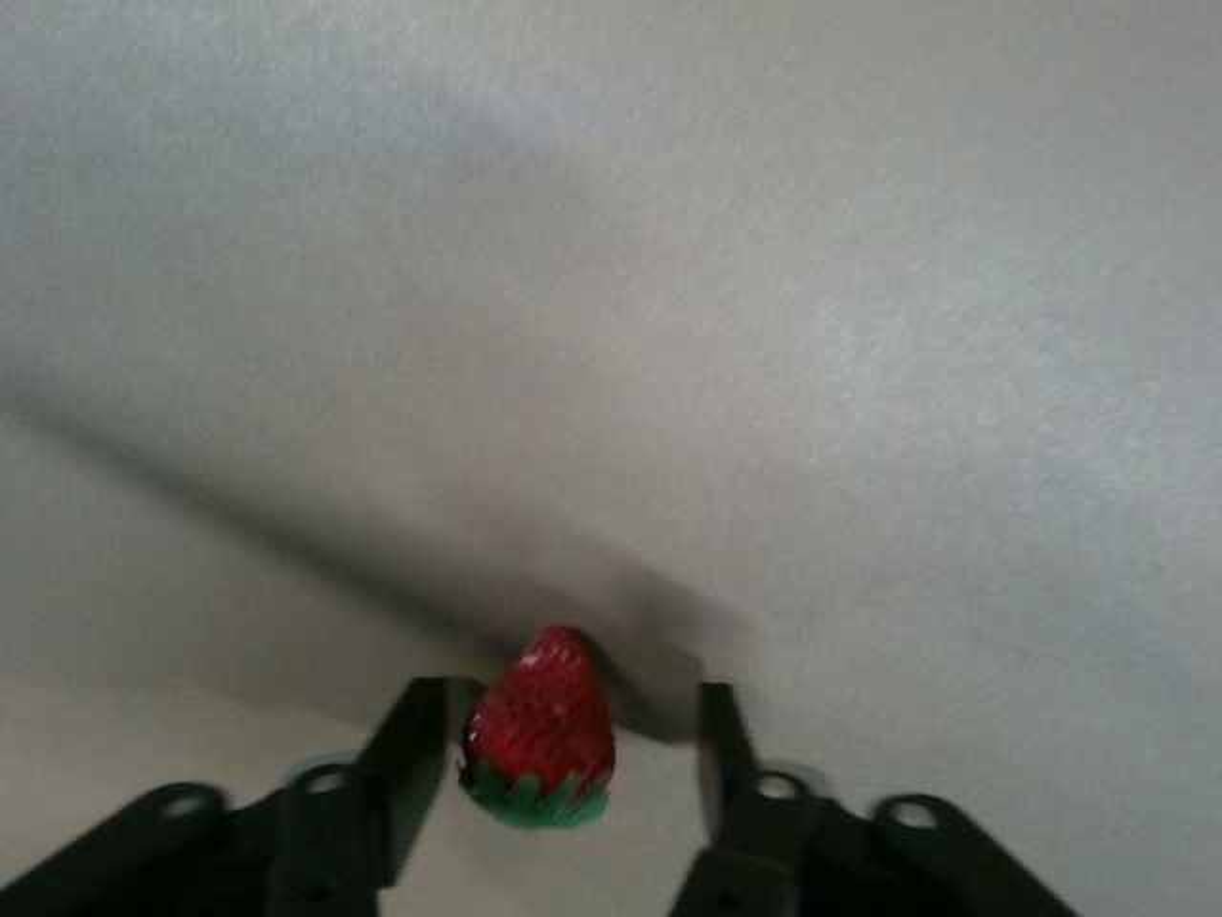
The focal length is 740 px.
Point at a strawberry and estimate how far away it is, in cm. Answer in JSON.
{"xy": [537, 734], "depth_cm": 12.9}
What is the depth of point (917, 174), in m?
0.132
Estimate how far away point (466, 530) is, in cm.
14.8
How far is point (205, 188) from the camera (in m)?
0.133
